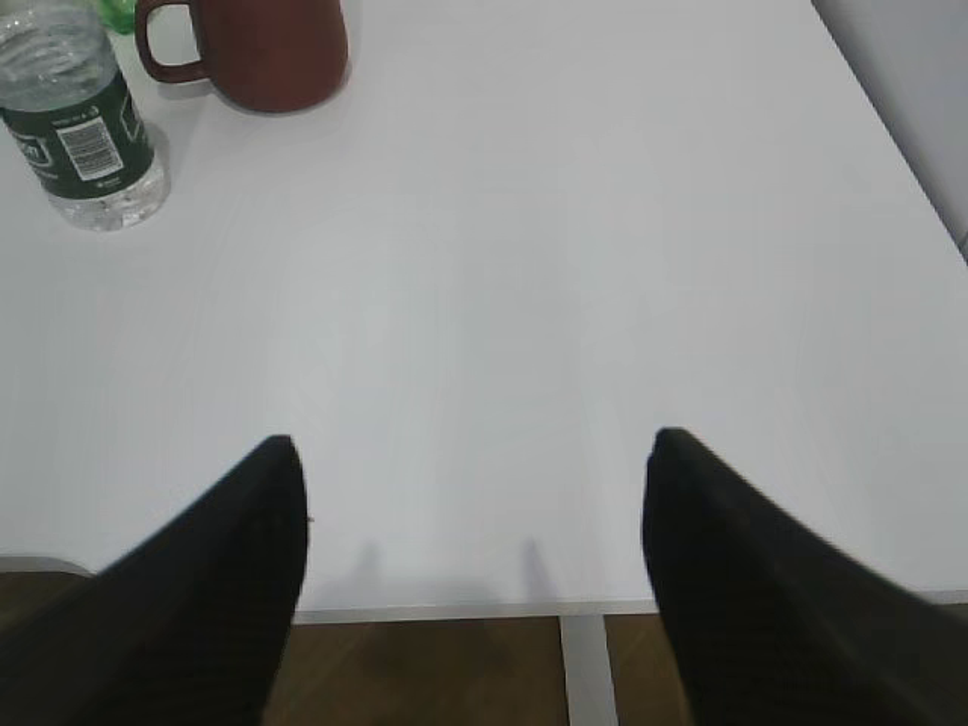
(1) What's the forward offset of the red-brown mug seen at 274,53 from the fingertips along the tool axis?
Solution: I'd say 31.3cm.
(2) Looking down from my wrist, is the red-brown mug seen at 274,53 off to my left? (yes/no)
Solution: Yes
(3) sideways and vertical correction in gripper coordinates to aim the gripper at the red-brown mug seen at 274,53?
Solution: Move 10.0cm left and 4.6cm up.
